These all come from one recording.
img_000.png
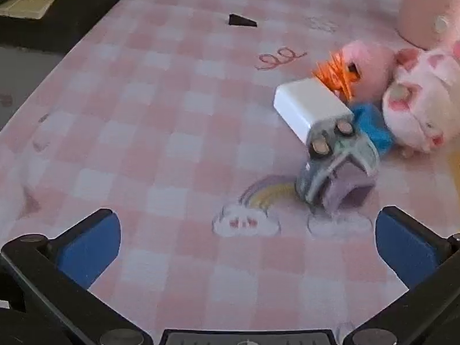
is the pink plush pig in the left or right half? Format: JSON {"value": "right"}
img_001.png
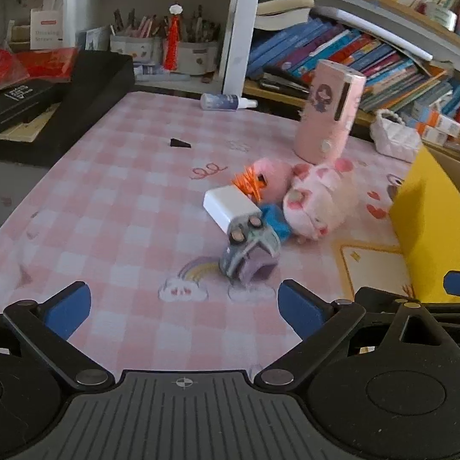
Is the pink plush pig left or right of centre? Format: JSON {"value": "right"}
